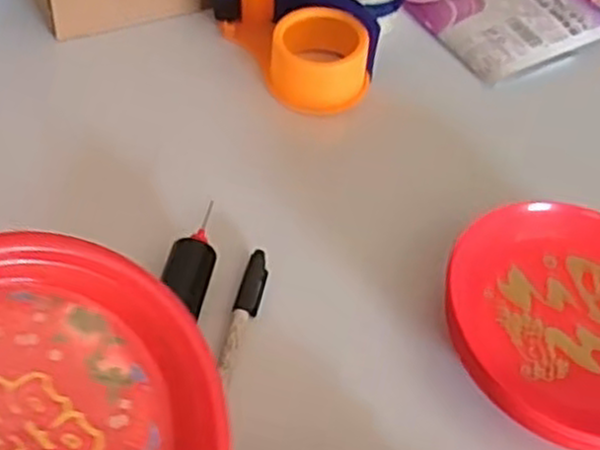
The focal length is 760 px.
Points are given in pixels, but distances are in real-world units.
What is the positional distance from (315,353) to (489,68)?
0.286m

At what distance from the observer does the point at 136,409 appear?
330mm

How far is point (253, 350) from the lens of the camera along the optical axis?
17.04 inches

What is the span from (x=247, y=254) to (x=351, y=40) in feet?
0.601

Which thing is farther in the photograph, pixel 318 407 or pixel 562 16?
pixel 562 16

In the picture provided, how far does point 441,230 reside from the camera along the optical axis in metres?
0.510

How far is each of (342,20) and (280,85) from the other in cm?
6.5

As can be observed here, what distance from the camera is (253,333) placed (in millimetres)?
439

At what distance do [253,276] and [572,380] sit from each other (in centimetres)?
18.6

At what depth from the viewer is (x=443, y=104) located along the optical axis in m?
0.587

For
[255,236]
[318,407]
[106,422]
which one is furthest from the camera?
[255,236]

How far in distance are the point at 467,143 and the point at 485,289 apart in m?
0.155

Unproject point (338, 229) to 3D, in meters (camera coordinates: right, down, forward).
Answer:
(0.025, 0.003, 0.502)

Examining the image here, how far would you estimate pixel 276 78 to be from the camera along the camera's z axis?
1.841 feet

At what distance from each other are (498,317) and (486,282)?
21mm

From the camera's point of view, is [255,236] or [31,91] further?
[31,91]

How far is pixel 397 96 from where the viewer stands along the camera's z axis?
0.590 meters

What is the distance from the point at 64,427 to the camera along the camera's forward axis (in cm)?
31.2

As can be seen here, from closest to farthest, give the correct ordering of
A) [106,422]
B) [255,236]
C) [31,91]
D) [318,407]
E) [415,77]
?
[106,422] < [318,407] < [255,236] < [31,91] < [415,77]

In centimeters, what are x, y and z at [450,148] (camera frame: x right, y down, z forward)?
(10.8, -5.6, 56.0)

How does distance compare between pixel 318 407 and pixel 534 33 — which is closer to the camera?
pixel 318 407

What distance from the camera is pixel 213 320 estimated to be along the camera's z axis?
1.423ft

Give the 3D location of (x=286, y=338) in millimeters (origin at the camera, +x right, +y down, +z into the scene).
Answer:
(-8, 66, 443)
